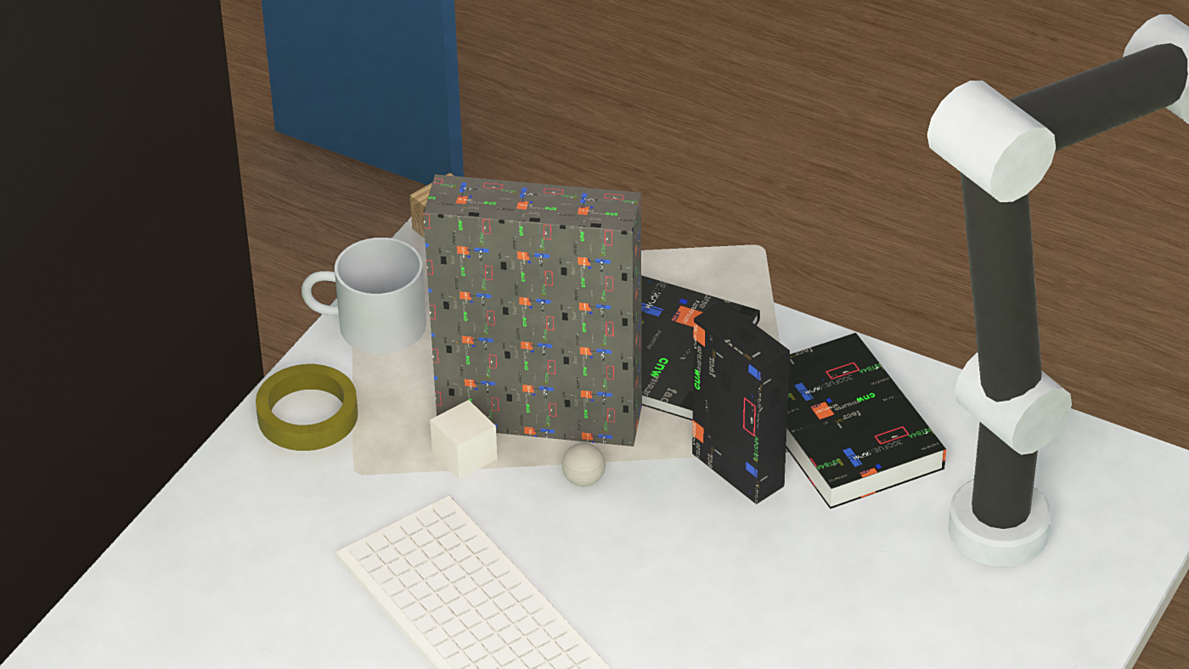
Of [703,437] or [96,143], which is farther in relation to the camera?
[96,143]

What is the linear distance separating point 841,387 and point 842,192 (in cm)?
152.6

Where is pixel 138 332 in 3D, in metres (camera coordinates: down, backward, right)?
(-0.002, -3.500, -0.511)

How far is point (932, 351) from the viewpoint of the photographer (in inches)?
171.79

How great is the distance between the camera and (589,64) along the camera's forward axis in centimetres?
485.0

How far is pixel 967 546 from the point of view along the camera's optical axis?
2.973 meters

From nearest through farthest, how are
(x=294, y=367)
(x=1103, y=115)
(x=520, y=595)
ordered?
(x=1103, y=115) < (x=520, y=595) < (x=294, y=367)

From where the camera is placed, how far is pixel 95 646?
291.8 cm

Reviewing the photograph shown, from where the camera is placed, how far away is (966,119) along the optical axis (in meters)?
2.611

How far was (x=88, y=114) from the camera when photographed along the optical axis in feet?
10.696

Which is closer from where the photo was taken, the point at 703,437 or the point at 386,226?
the point at 703,437

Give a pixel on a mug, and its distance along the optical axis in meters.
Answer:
[375,295], 3.151 meters

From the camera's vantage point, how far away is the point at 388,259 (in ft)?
10.606

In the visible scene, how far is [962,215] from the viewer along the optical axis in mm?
4576

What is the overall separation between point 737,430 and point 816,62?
6.318 ft

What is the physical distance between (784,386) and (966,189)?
372mm

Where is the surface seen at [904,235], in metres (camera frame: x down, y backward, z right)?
(-0.144, -4.544, 0.450)

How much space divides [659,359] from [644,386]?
1.69 inches
